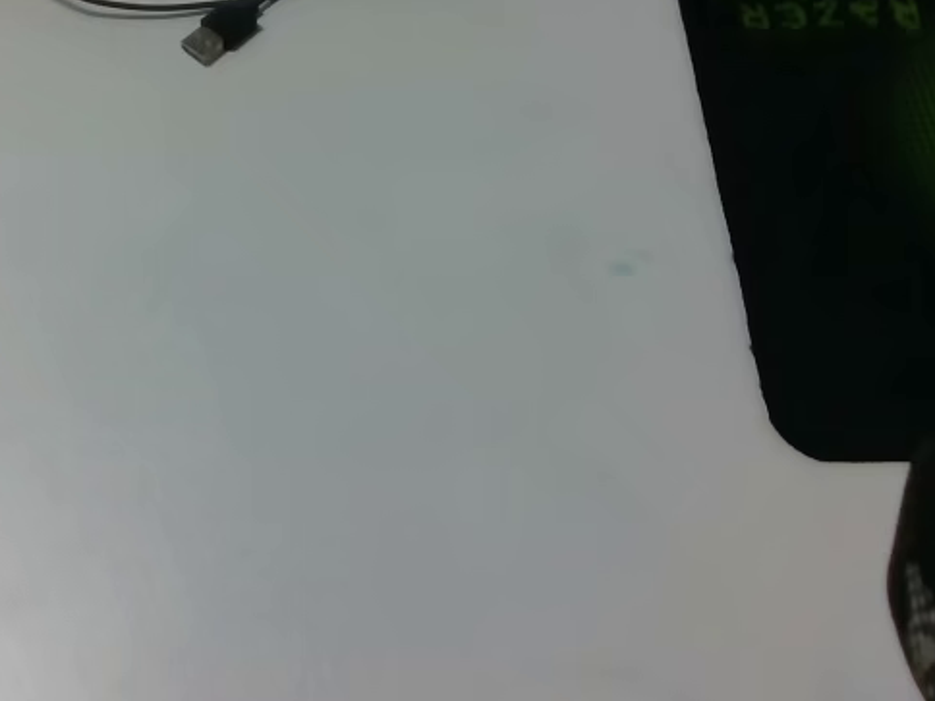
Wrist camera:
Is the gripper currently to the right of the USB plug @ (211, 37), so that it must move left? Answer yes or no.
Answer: yes
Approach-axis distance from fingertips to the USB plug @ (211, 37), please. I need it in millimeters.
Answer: about 350mm
